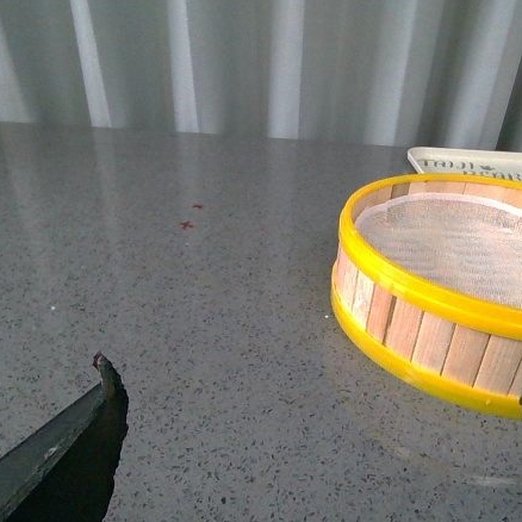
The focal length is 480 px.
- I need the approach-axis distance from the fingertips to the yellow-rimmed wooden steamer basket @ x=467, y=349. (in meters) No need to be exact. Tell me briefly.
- Roughly 0.13 m ahead of the tips.
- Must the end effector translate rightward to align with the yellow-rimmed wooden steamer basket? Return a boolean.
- True
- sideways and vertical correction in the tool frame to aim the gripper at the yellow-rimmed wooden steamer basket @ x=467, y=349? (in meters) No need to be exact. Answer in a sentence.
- It's 0.09 m right and 0.09 m down in the gripper's frame.
